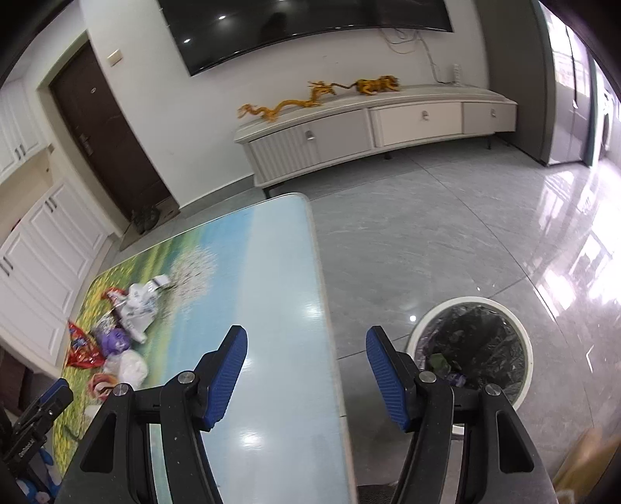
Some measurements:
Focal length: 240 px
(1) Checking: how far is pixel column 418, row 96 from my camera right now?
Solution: approx. 86.6 centimetres
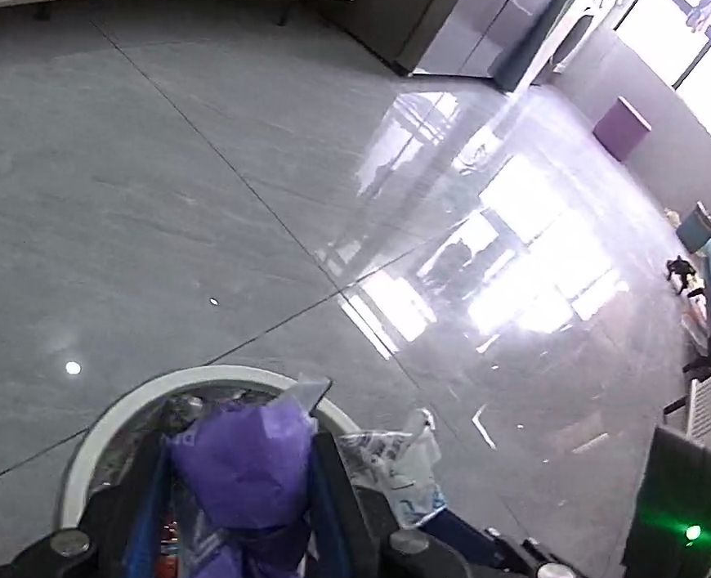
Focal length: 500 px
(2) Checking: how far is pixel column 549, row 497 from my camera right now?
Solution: approx. 88.8 centimetres
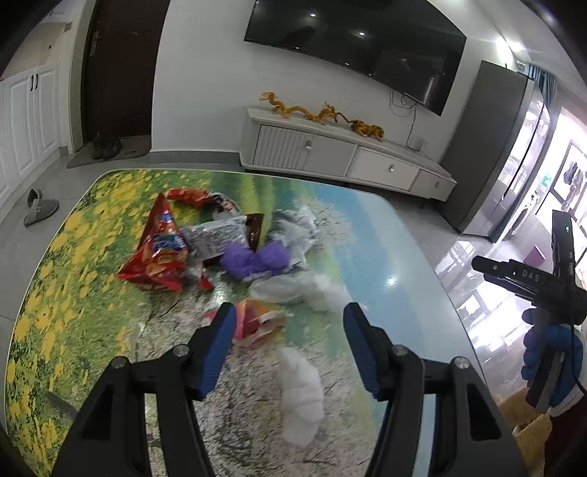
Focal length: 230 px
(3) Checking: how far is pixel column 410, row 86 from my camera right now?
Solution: approx. 112.4 centimetres
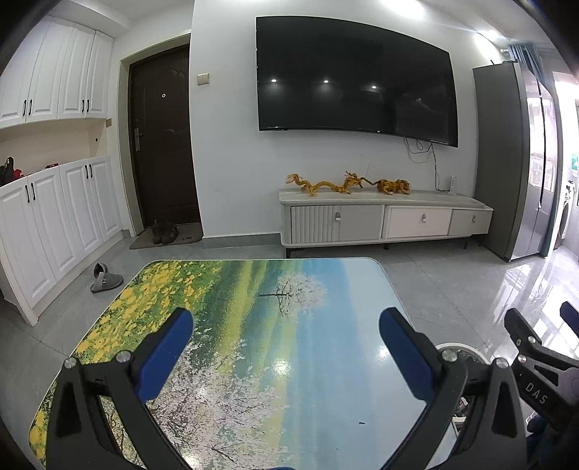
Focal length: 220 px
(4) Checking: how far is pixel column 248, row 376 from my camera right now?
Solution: approx. 24.3 centimetres
